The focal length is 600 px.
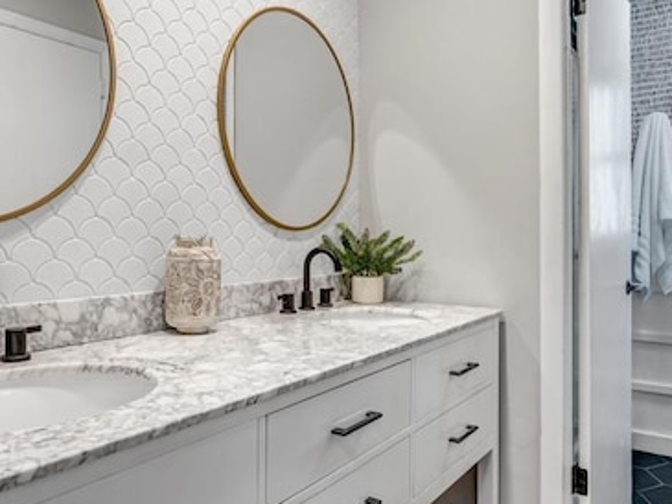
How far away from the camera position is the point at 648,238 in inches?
118

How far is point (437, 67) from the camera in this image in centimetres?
225

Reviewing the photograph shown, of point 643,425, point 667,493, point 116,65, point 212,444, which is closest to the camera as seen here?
point 212,444

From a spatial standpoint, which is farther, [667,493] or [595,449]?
[667,493]

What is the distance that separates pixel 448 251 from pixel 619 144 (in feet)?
2.71

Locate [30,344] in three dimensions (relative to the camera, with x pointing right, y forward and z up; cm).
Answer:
(-66, 127, -20)

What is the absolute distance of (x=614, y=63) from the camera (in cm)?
235

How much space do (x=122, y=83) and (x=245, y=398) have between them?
926 mm

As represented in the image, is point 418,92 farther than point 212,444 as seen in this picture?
Yes

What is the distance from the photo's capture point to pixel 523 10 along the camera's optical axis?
2069 millimetres

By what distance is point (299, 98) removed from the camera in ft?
6.97

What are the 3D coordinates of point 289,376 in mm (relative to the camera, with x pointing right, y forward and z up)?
(-86, 1100, -226)

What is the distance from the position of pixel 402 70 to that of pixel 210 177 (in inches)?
38.3

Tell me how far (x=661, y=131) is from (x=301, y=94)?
6.68 ft

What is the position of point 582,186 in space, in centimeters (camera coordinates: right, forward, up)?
(83, 210, 22)

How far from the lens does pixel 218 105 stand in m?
1.79

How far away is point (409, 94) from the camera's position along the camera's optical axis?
2.32 meters

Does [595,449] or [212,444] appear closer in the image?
[212,444]

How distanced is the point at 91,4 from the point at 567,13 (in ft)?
4.93

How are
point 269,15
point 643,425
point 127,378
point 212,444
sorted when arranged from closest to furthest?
point 212,444
point 127,378
point 269,15
point 643,425

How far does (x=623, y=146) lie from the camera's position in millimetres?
2482

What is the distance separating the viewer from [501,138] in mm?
2124

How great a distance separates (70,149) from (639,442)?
322 centimetres
